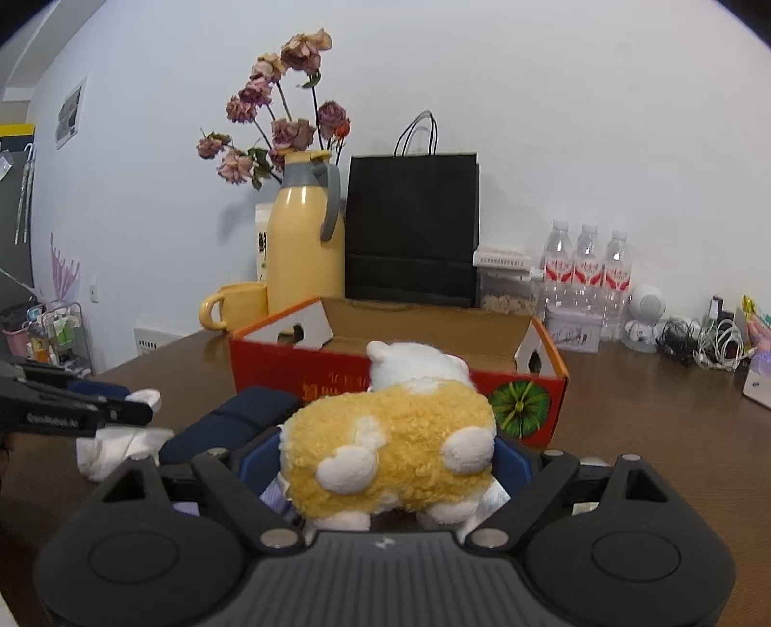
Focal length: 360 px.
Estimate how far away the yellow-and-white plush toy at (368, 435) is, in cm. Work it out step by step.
Actual size ≈ 7.3 cm
Edge pixels: (281, 433), (493, 440)
Size in pixels = √((493 - 281)² + (440 - 433)²) = 212 px
Distance = focal length · actual size / size in pixels = 360 · 7.3 / 212 = 12.4 cm
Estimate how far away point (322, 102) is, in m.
0.699
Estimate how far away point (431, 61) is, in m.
0.593
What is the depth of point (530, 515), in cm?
6.2
